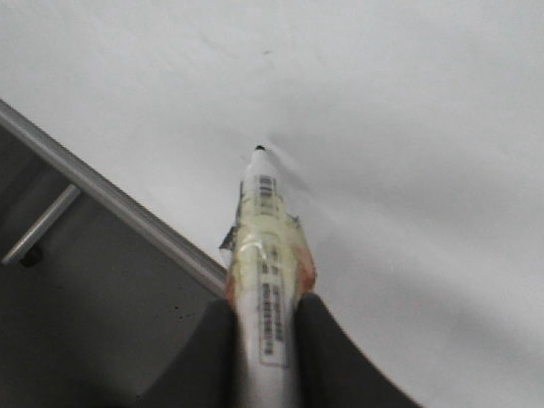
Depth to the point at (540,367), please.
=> about 0.174m
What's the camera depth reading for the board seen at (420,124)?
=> about 0.156m
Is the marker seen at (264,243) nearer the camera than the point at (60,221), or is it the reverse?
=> the marker seen at (264,243)
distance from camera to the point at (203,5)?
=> about 0.185m
